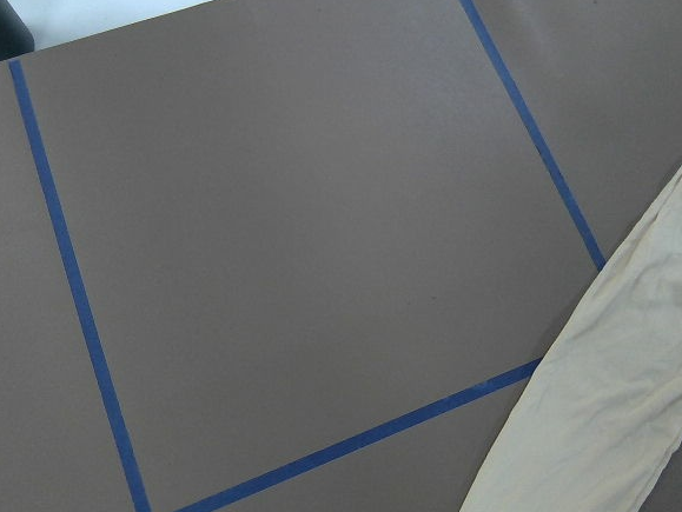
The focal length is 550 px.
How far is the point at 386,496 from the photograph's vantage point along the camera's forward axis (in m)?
0.399

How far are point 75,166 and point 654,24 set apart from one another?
1.771 ft

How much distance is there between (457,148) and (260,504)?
0.325 metres

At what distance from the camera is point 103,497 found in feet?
1.262

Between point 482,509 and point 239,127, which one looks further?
point 239,127

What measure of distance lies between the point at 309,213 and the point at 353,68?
0.463 ft

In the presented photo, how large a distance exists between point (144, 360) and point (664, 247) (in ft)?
1.418

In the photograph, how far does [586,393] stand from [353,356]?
182 mm

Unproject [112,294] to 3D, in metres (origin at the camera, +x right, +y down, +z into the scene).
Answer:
(-0.177, 0.030, 0.421)

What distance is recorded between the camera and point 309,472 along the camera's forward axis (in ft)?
1.310

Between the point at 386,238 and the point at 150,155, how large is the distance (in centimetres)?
20.7

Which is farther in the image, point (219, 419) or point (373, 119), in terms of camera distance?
point (373, 119)

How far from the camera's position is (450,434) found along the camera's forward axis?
0.413 meters

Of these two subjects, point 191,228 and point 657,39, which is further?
point 657,39

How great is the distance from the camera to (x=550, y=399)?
1.386 feet

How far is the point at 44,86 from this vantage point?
46.1 cm

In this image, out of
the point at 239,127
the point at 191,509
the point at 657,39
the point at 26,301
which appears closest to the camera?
the point at 191,509

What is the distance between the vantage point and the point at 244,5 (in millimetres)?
495

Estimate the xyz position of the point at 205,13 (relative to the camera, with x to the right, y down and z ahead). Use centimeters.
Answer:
(-12.1, -21.7, 49.0)

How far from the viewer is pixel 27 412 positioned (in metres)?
0.395

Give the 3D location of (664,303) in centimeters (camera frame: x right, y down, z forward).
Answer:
(26.5, 3.9, 45.1)

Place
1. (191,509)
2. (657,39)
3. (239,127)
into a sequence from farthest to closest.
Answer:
(657,39) → (239,127) → (191,509)

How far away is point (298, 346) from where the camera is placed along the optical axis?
0.422 m
